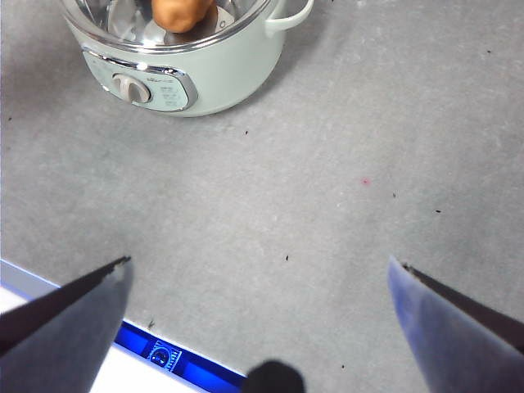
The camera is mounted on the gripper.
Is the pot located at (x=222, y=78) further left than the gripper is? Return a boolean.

True

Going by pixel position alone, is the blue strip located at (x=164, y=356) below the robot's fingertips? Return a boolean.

True

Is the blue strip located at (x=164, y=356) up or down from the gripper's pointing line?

Down

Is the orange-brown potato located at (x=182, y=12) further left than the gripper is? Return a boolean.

True

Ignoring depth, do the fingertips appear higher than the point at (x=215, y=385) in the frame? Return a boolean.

True

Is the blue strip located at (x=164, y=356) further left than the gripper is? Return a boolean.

True

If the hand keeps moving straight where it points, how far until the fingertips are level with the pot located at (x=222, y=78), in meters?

0.298 meters

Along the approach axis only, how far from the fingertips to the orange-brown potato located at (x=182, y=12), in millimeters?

322 millimeters

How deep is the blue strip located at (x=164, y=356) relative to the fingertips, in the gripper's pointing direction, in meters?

0.187 meters

